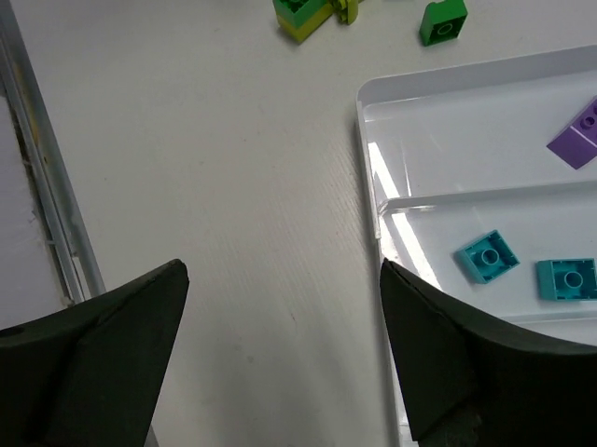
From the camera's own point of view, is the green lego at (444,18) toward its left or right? Right.
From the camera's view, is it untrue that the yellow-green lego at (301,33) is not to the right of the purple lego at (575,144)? No.
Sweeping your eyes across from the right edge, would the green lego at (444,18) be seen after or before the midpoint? Before.
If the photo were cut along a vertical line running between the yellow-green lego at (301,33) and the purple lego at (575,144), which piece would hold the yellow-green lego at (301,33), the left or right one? Left.
